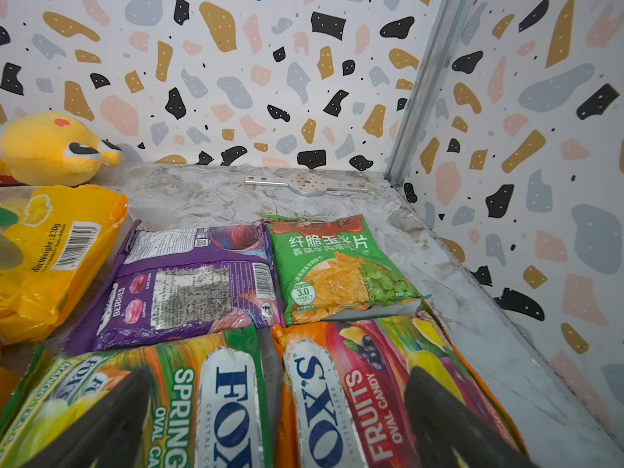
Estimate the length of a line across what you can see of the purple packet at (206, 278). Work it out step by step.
Real size ≈ 14.2 cm
Endpoints: (101, 291), (275, 271)
Size in pixels = √((275 − 101)² + (291 − 271)²) = 175 px
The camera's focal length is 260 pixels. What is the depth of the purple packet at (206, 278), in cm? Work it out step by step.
Distance = focal length × real size / size in pixels = 260 × 14.2 / 175 = 21.1 cm
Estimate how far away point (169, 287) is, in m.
0.21
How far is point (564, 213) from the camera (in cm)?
26.6
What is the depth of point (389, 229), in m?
0.35
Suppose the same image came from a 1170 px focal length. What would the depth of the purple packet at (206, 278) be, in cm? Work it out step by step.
Distance = focal length × real size / size in pixels = 1170 × 14.2 / 175 = 94.9 cm
